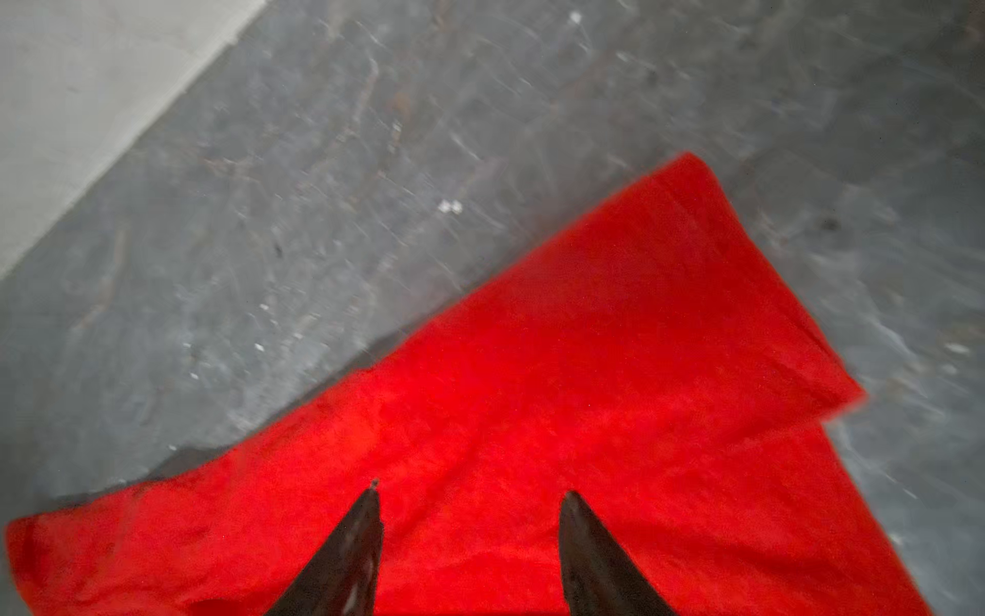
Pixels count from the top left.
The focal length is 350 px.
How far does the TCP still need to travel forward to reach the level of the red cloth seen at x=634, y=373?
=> 62 mm
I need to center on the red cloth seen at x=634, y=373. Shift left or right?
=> right
